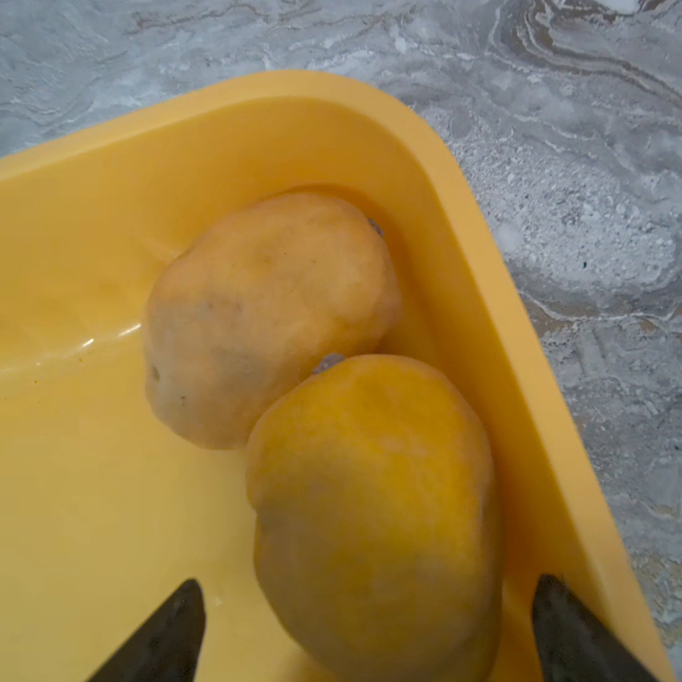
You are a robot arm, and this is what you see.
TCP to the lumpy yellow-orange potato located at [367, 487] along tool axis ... 7 mm
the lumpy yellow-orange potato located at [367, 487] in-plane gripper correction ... 2 mm left, 26 mm up
